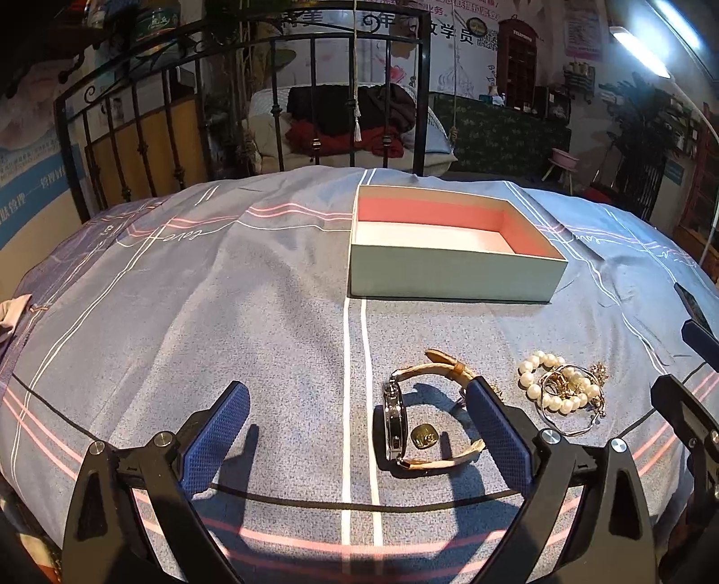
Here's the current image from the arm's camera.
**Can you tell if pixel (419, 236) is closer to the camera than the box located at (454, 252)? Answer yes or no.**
No.

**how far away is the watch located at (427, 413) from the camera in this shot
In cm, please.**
Roughly 14.3 cm.

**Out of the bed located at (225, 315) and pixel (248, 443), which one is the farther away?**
The bed located at (225, 315).

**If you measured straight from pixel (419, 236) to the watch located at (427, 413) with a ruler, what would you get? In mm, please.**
Roughly 219 mm.

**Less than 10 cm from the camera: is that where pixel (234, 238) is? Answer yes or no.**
No.

